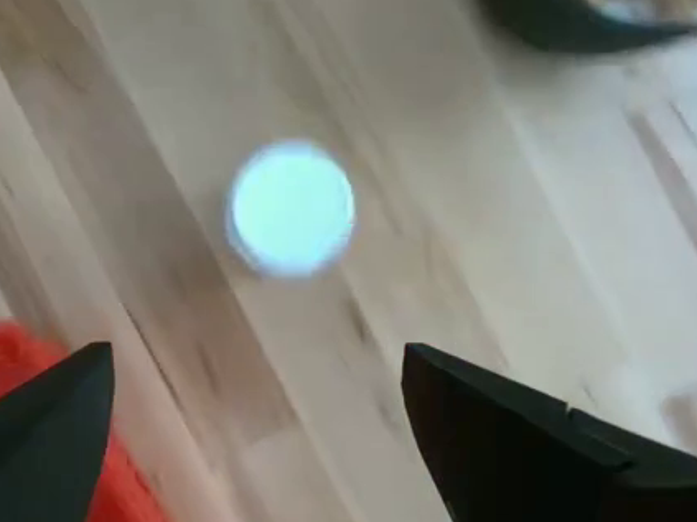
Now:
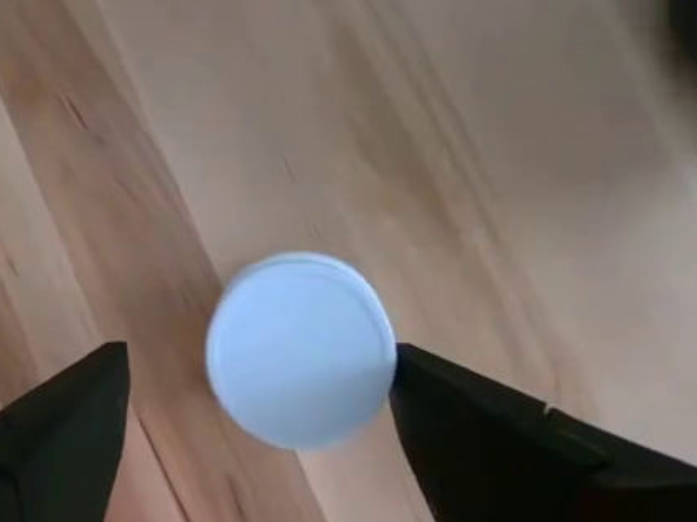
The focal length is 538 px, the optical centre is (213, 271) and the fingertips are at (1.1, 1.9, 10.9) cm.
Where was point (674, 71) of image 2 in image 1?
[487, 27]
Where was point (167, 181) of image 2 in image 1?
[136, 118]
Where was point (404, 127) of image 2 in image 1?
[314, 76]
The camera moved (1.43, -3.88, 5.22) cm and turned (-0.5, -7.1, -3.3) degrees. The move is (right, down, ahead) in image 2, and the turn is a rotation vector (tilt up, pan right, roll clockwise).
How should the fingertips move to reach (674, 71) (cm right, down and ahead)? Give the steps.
Match in image 1: (487, 27)
Lens distortion: small
Without the rotation = (487, 27) rotated by (0.5, 7.1, 3.3) degrees = (594, 22)
Disparity in x = 594 - 674 = -80 px
Pixels from centre = 594 - 213 = 381 px
Depth = (focal length * move right - pixels from centre * move ahead) / disparity = (538 * 1.43 - 381 * 5.22) / (-80) = (769.34 - 1988.82) / (-80) = -1219.48 / (-80) = 15.2 cm
Right of the camera ≈ 13.2 cm
Down from the camera ≈ -5.7 cm
Offset = (right, down, depth) - fingertips = (13.2, -5.7, 15.2) - (1.1, 1.9, 10.9) = (12.1, -7.6, 4.3) cm
Between the fingers? no
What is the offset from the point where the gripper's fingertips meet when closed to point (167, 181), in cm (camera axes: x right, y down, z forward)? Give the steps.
Match in image 1: (136, 118)
Lens distortion: small
Without the rotation = (136, 118) rotated by (0.5, 7.1, 3.3) degrees = (212, 112)
Disparity in y = 112 - 181 = -69 px
Pixels from centre = 112 - 271 = -159 px
Depth = (focal length * move down - pixels from centre * move ahead) / disparity = (538 * (-3.88) - (-159) * 5.22) / (-69) = (-2087.44 - (-829.98)) / (-69) = -1257.46 / (-69) = 18.2 cm
Right of the camera = (x - centre x) * depth / focal length = (167 - 213) * 18.2 / 538 = -1.6 cm
Down from the camera = (y - centre y) * depth / focal length = (181 - 271) * 18.2 / 538 = -3.0 cm
Offset = (right, down, depth) - fingertips = (-1.6, -3.0, 18.2) - (1.1, 1.9, 10.9) = (-2.7, -4.9, 7.3) cm
Between the fingers? no
